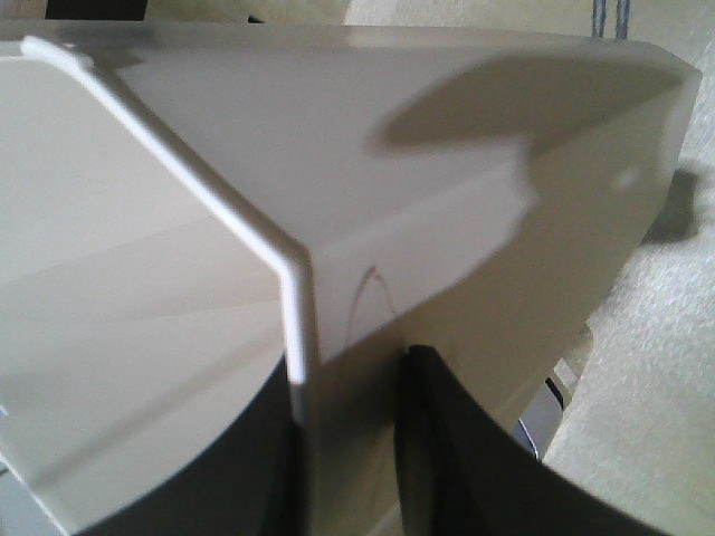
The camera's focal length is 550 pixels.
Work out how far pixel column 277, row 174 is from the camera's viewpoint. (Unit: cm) ~10.2 cm
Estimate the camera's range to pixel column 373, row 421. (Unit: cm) ~9.5 cm
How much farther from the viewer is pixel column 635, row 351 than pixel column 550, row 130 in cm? ~54.3 cm
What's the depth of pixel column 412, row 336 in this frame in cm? ~11.8 cm
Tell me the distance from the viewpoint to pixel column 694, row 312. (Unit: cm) ~65.9 cm
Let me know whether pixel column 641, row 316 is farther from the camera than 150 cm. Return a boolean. false
